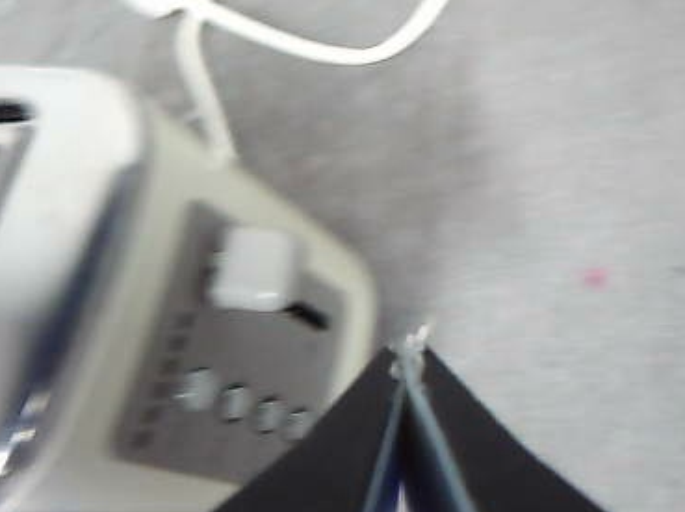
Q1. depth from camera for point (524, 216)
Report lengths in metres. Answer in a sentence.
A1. The distance from the camera to point (524, 216) is 0.381 metres.

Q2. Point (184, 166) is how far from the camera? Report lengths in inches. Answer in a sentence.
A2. The z-distance from the camera to point (184, 166) is 10.9 inches.

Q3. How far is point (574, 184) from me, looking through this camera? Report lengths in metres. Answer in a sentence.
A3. The camera is separated from point (574, 184) by 0.374 metres.

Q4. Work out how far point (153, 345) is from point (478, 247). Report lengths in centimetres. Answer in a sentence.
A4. Point (153, 345) and point (478, 247) are 17.5 centimetres apart.

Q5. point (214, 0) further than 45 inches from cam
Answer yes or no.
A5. no

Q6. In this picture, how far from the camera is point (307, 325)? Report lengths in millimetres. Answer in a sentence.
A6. From the lens, point (307, 325) is about 330 millimetres away.

